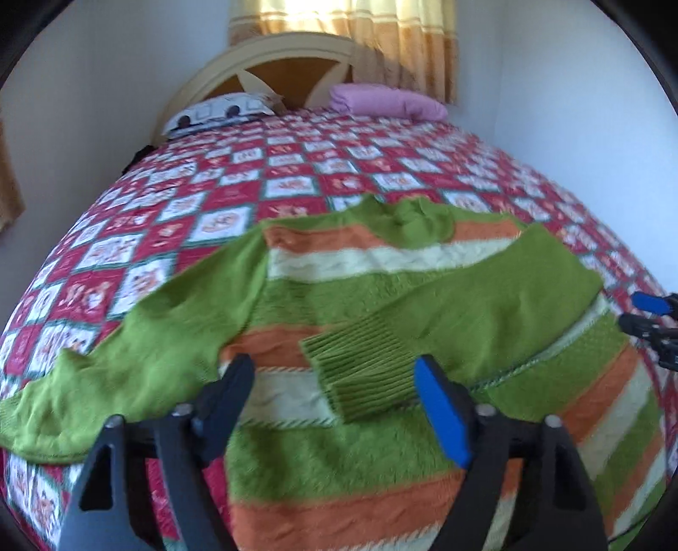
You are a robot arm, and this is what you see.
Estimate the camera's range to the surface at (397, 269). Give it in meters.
0.248

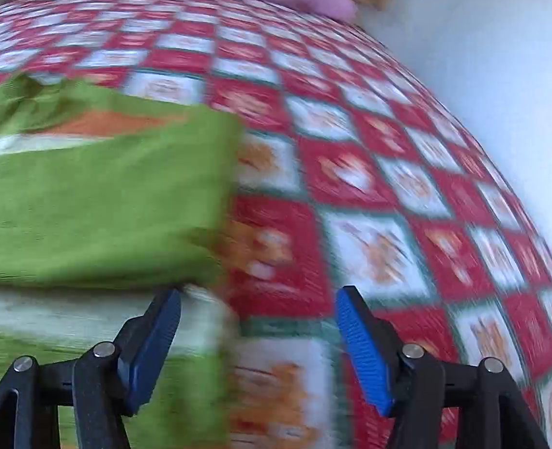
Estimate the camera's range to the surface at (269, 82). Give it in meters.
0.359

